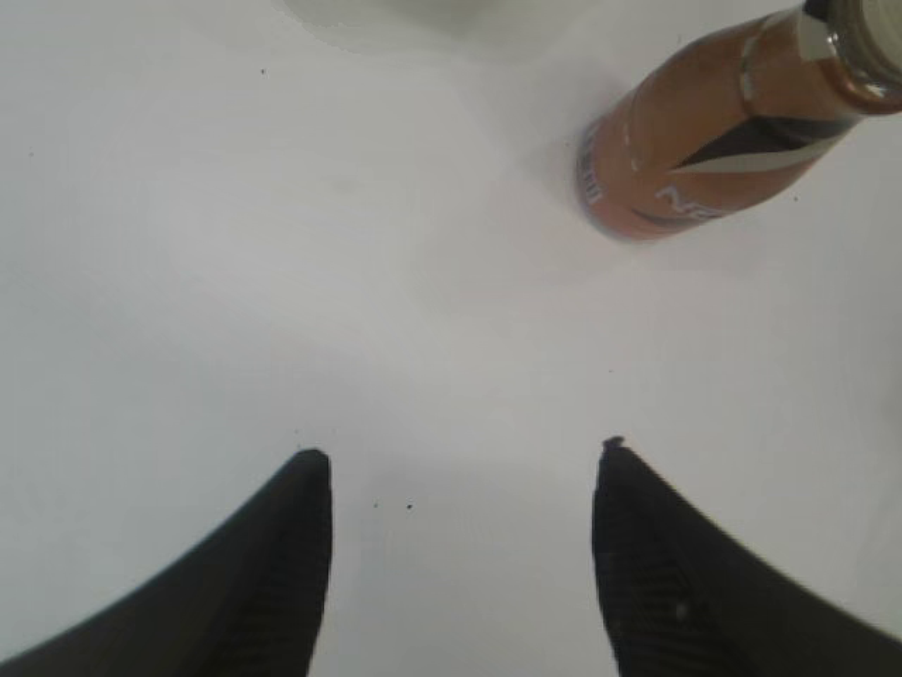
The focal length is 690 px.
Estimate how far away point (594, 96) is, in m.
0.293
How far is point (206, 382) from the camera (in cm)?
25.9
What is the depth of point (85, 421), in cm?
25.1
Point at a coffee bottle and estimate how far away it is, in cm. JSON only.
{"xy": [705, 157], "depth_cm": 20.5}
